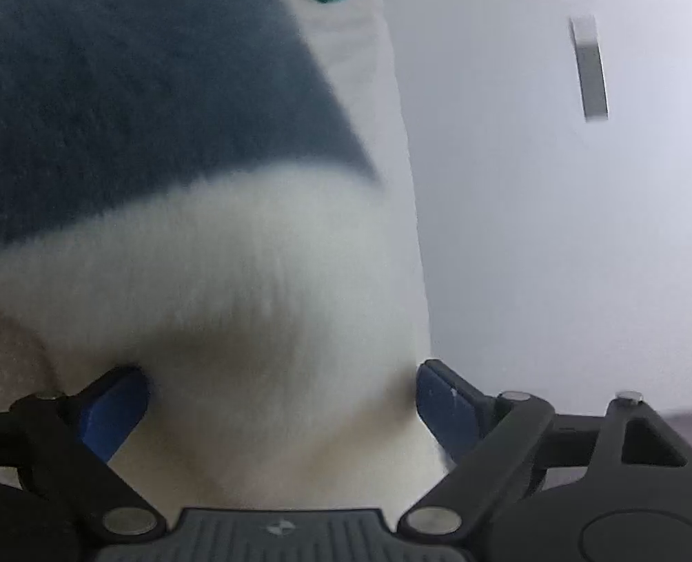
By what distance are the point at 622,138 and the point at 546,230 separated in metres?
0.39

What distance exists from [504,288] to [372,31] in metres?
1.18

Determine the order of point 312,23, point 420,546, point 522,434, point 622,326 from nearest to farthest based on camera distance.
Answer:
point 420,546 < point 522,434 < point 312,23 < point 622,326

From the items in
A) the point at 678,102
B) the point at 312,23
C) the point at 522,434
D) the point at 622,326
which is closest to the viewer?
the point at 522,434

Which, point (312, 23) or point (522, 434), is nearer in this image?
point (522, 434)

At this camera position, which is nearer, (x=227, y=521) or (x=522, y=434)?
(x=227, y=521)

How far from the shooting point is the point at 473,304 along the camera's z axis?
1661mm

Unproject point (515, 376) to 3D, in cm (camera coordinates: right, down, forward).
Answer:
(60.3, 34.2, 172.0)

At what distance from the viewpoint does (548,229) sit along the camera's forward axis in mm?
1528

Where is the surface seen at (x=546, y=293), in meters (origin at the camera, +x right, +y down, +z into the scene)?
(0.667, 0.047, 1.597)

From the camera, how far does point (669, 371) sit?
5.194ft

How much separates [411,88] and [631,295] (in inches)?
39.37

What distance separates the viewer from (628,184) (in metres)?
1.42

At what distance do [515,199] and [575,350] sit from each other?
577 millimetres

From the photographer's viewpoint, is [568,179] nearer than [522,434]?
No

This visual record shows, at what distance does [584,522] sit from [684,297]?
1.84 m

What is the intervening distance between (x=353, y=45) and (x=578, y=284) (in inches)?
51.70

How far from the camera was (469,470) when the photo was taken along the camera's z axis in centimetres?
7.3

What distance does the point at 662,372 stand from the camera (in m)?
1.59

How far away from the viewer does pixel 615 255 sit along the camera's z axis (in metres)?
1.50

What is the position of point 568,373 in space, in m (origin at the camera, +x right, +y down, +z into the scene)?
(0.795, 0.336, 1.669)

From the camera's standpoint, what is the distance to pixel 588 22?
126.7cm

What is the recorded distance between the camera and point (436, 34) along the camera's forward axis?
1.38m
